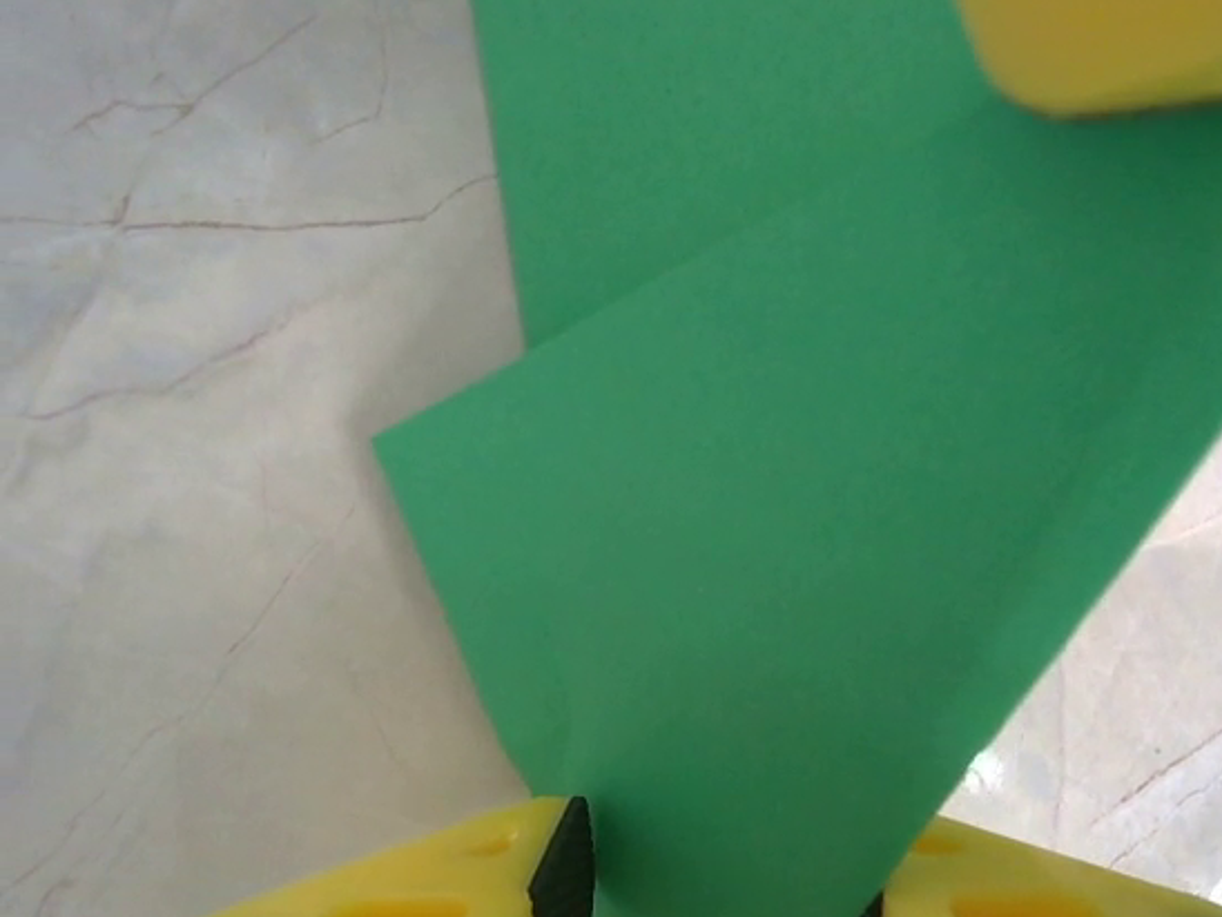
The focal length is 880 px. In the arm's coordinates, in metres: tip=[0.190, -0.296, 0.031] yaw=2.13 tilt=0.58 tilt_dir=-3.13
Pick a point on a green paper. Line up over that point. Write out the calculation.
Green paper: pixel (763, 541)
Spot straight below the gripper: (706, 843)
Offset right in the image ≈ 0.000 m
Offset up in the image ≈ 0.033 m
Image right, in the arm's axes = (cos(yaw), sin(yaw)) = (cos(2.13), sin(2.13)) = (-0.531, 0.848)
Image up, in the arm's axes = (-sin(yaw), cos(yaw)) = (-0.848, -0.531)
Move = offset right × image right + offset up × image up = 0.000 × (-0.531, 0.848) + 0.033 × (-0.848, -0.531) = (-0.028, -0.018) m
New position = tip + move = (0.190, -0.296) + (-0.028, -0.018) = (0.162, -0.314) m
Distance to move = √((-0.028)² + (-0.018)²) = 0.033 m
Already lined up (within 0.02 m)? 0.033 ≥ 0.02, so no
